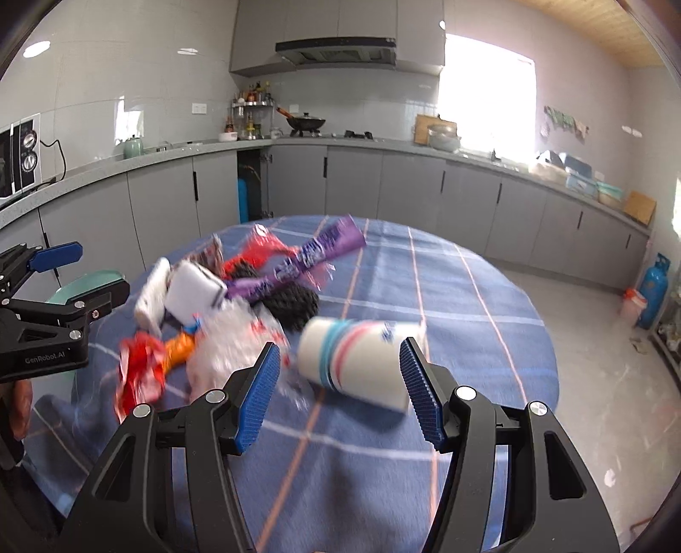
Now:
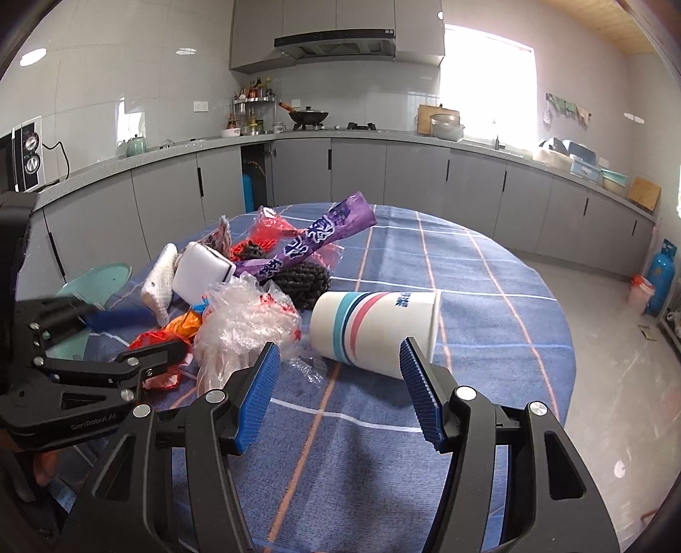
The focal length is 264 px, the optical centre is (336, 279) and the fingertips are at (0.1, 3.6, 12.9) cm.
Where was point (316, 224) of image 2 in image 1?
[306, 246]
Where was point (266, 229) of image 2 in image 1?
[258, 247]
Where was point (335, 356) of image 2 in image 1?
[321, 382]
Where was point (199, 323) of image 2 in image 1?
[192, 345]
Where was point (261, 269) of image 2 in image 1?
[252, 291]
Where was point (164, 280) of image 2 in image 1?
[157, 297]
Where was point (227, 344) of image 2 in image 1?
[219, 371]
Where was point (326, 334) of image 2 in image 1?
[313, 362]
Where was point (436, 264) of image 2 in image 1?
[425, 285]
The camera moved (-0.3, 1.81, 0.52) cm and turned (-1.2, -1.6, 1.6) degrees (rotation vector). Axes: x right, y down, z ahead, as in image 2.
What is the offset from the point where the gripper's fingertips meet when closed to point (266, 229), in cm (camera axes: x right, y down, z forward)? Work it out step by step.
In image 1: (258, 247)
Lens distortion: too large to triangulate
Depth by eye: about 32.3 cm
Right of the camera: about -9.0 cm
Down from the camera: about -6.4 cm
From the fingertips = (right, down, depth) - fingertips = (-9.0, -6.4, 32.3) - (0.1, 3.6, 12.9) = (-9.1, -10.0, 19.4) cm
Between the fingers? no
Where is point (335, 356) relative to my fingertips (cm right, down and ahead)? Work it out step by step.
In image 1: (321, 382)
Lens distortion: too large to triangulate
Depth by eye: about 18.2 cm
Right of the camera: about -0.1 cm
Down from the camera: about 5.5 cm
From the fingertips = (right, down, depth) - fingertips = (-0.1, 5.5, 18.2) - (0.1, 3.6, 12.9) = (-0.2, 1.9, 5.3) cm
Between the fingers? no
